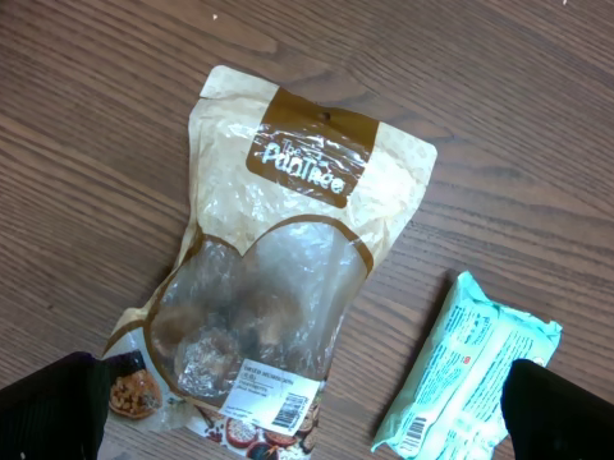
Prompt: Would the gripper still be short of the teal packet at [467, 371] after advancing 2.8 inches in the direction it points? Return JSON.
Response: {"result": true}

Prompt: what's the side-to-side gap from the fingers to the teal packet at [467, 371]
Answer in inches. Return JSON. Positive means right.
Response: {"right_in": 4.1}

